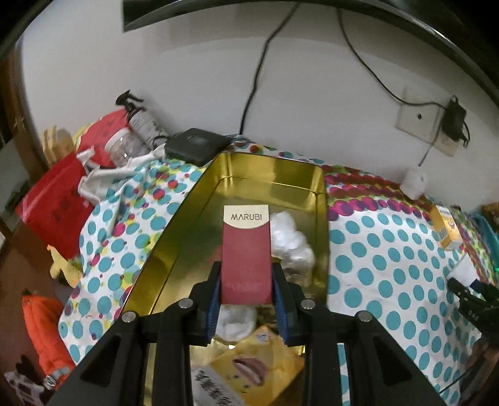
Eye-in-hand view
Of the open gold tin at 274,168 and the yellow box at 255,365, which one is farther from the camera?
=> the open gold tin
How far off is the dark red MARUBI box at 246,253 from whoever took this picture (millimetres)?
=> approximately 109 mm
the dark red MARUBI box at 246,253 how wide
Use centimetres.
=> approximately 2.8 cm
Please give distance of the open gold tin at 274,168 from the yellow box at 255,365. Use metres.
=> approximately 0.249 m
